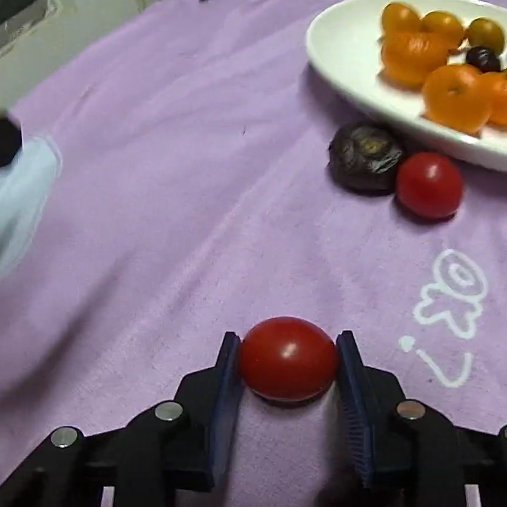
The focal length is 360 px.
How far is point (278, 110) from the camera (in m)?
0.228
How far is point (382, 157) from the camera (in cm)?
16.7
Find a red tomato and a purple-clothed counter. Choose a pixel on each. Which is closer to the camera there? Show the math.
Red tomato: pixel (288, 359), depth ≈ 11.0 cm
Purple-clothed counter: pixel (156, 197), depth ≈ 19.3 cm
Compare the depths: 11.0 < 19.3
Answer: red tomato
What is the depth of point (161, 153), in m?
0.214
